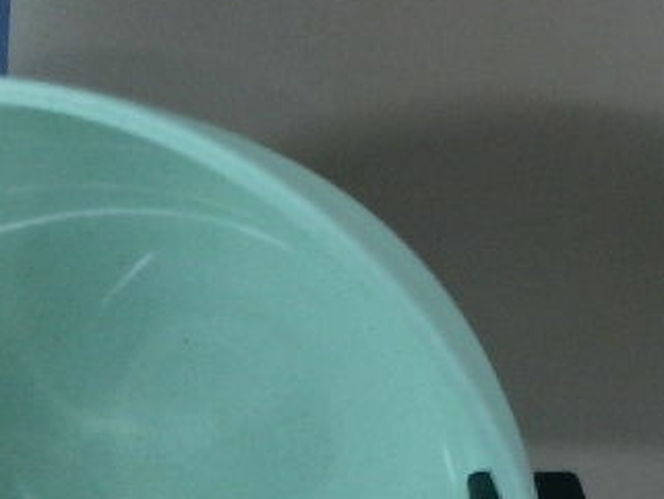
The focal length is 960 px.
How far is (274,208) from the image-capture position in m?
0.19

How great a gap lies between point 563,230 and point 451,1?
5.3 centimetres

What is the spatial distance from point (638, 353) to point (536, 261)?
2.9 cm

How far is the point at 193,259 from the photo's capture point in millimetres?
195

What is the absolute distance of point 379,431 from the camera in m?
0.19

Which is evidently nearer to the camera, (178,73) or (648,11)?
(648,11)

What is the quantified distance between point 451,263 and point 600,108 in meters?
0.04

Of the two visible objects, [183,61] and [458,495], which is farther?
[183,61]

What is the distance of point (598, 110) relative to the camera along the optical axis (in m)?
0.19

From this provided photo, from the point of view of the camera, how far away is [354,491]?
194 mm

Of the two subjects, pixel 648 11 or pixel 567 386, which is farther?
pixel 567 386

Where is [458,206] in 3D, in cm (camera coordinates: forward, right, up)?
(20.1, 2.7, 0.9)

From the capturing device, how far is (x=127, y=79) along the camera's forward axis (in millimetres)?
209

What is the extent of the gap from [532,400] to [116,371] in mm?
88

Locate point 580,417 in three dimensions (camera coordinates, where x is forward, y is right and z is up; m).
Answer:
(0.207, 0.054, -0.037)

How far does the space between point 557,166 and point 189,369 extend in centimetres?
8.6

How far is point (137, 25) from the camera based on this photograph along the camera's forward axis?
206 millimetres

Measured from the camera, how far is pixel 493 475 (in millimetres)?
155

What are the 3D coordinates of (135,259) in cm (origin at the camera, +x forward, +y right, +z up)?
(19.7, -3.9, -0.2)

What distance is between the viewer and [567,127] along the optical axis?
193mm

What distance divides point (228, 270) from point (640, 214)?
0.279 feet
